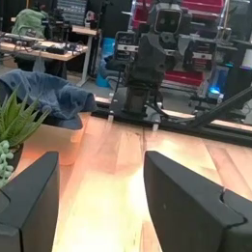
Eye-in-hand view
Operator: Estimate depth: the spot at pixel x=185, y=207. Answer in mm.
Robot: around 78 mm
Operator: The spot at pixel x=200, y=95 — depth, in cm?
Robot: around 374.5 cm
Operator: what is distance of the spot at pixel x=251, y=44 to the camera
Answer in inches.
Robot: around 138.2 in
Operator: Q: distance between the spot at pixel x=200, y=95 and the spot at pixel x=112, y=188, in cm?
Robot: around 340.8 cm
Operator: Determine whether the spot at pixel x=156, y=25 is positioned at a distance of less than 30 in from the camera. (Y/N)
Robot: Y
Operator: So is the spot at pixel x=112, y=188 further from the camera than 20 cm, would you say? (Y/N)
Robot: Y
